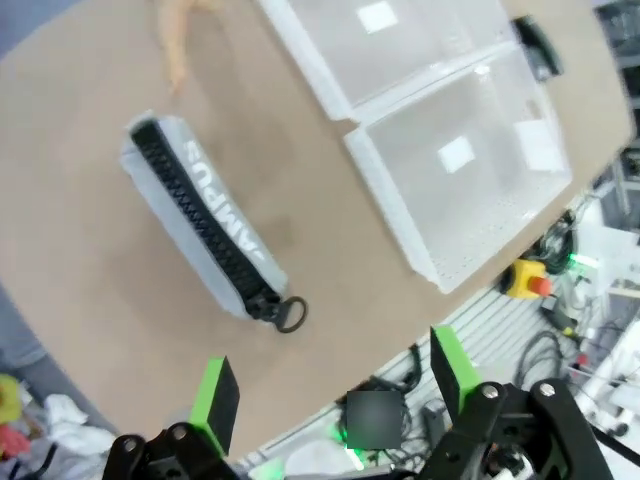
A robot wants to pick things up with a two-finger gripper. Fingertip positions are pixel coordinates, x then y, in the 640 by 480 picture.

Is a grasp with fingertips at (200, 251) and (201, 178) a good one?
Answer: No

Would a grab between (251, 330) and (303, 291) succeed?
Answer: No

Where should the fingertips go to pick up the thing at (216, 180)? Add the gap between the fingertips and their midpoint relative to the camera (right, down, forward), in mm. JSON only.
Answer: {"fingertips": [[189, 267], [250, 218]], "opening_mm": 70, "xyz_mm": [-91, -2, 313]}

